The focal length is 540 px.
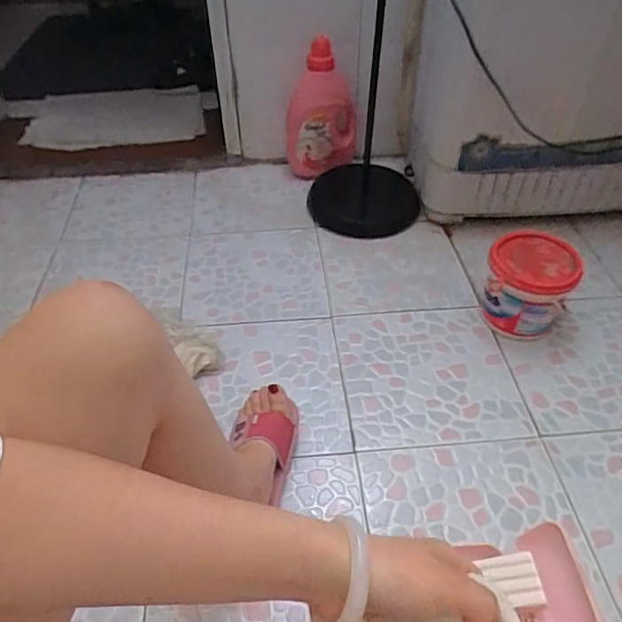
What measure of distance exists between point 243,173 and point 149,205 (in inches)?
9.10

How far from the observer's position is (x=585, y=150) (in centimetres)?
105.5

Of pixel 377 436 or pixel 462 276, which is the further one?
pixel 462 276

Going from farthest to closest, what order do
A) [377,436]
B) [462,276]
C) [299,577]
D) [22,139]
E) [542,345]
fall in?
[22,139] > [462,276] > [542,345] > [377,436] > [299,577]

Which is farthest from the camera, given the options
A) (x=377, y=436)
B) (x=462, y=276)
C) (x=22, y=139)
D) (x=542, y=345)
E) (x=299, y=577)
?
(x=22, y=139)

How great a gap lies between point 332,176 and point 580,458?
78.3 centimetres

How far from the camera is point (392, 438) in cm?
84.6

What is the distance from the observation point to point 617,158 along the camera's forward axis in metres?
1.067

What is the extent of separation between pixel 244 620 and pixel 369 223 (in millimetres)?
791

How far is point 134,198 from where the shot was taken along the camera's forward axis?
118.0 cm

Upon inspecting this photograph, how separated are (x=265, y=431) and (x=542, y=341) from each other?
0.536 m

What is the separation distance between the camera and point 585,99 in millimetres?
1013

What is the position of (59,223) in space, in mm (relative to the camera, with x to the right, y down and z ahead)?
(-522, -181, 1118)

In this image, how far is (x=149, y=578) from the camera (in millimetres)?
301

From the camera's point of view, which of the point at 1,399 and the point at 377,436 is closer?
the point at 1,399

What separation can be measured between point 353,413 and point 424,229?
1.648 ft

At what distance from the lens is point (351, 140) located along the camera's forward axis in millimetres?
1256

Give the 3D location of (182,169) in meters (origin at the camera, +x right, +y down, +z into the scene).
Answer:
(-0.304, -0.335, 1.276)

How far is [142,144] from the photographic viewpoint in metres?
1.298

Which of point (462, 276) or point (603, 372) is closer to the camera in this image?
point (603, 372)

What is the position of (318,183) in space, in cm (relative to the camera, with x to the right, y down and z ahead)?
(1.7, -29.5, 124.9)

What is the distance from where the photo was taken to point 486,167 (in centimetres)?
108.0

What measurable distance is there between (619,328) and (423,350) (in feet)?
1.237
